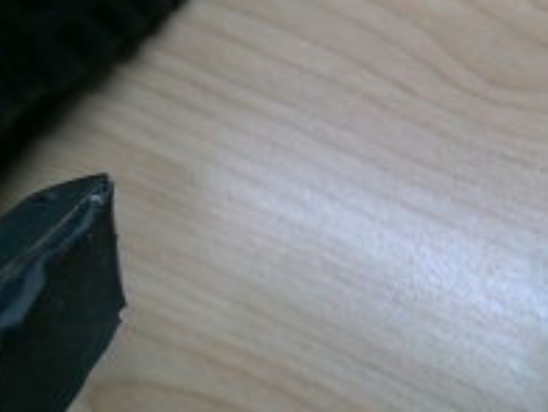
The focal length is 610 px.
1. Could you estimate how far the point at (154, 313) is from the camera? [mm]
127mm
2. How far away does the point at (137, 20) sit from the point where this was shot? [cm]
14.4cm
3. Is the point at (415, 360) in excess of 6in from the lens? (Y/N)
N
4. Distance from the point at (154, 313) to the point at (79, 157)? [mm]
44mm
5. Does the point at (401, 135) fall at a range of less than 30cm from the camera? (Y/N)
Y
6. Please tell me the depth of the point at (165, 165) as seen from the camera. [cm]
14.1cm
